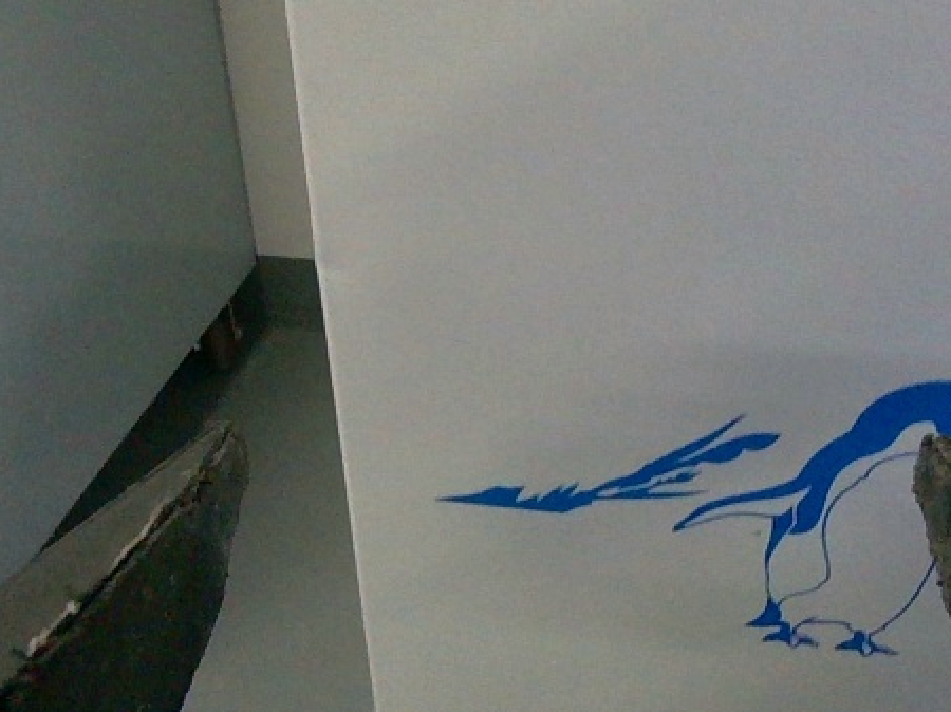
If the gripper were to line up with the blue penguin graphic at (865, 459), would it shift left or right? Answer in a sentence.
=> With the gripper as reference, the blue penguin graphic at (865, 459) sits to the right.
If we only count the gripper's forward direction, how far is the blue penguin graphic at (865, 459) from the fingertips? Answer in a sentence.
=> The fingertips would draw even with the blue penguin graphic at (865, 459) after a forward move of 12.8 centimetres.
